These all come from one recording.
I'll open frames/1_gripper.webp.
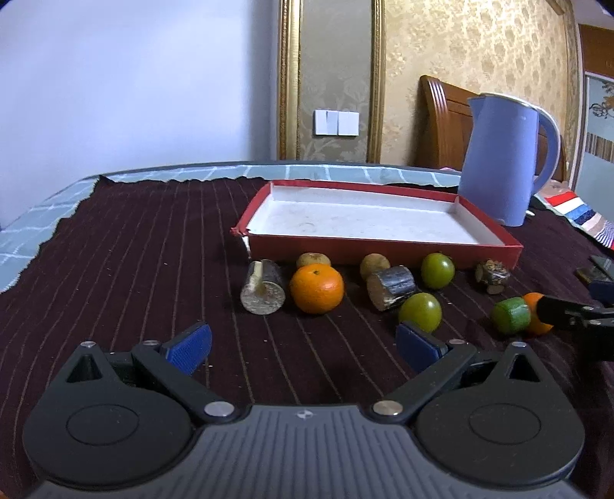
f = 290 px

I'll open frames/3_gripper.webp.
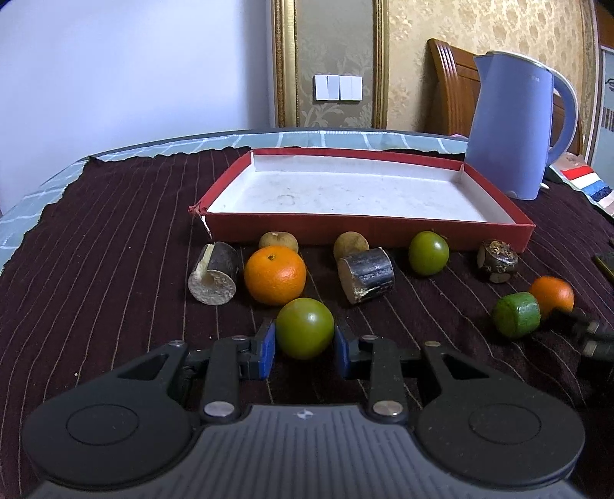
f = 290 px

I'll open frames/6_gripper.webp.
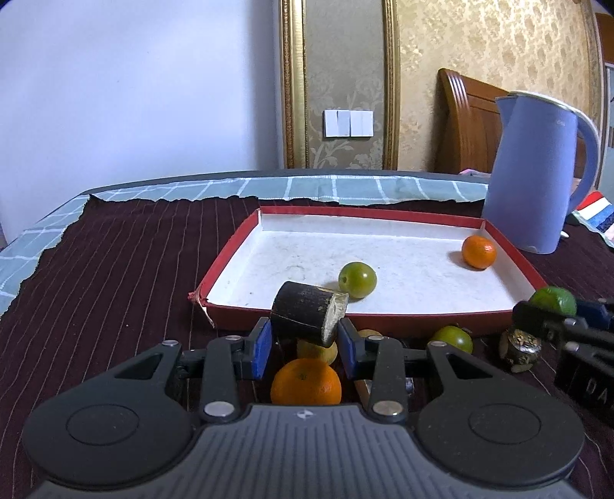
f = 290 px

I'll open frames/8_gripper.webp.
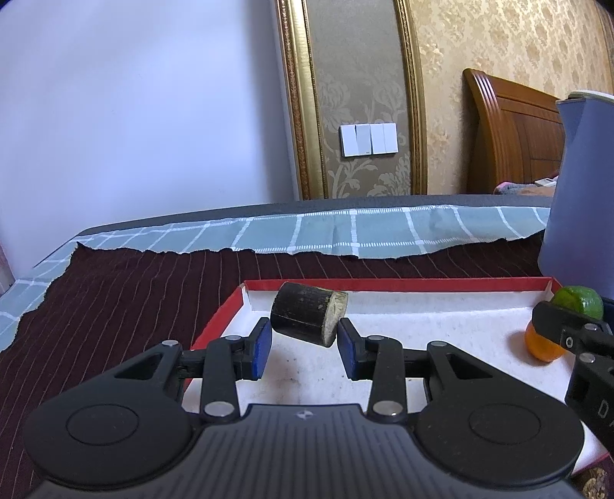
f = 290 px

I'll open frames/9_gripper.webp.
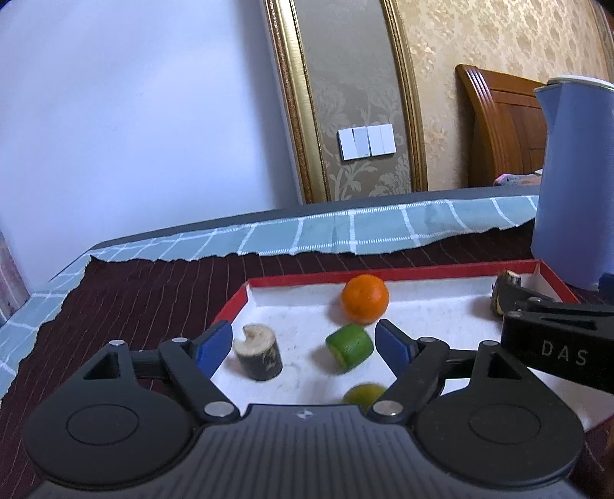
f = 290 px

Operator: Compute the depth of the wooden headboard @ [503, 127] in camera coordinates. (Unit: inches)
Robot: 30.0
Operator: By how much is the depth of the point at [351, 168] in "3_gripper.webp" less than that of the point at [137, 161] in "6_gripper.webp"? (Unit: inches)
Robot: 17.5
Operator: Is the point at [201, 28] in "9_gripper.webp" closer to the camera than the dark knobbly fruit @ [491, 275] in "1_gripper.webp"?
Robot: No.
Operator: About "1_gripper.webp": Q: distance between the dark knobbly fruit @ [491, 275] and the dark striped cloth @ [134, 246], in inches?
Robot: 16.1
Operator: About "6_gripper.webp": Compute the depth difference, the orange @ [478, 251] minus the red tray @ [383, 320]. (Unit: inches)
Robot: 3.5
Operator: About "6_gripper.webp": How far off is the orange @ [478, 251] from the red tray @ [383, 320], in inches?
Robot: 6.9
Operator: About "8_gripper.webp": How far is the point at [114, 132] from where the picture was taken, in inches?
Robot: 27.4
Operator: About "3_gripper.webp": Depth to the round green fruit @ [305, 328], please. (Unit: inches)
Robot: 5.3
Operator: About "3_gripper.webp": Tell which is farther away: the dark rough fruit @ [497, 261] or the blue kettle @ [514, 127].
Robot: blue kettle
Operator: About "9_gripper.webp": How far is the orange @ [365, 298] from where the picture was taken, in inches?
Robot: 9.5
